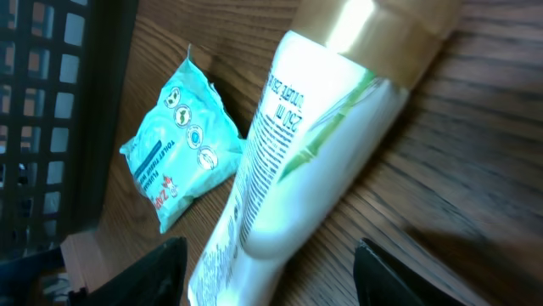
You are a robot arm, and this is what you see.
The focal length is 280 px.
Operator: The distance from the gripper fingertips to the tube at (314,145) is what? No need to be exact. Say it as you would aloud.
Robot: four centimetres
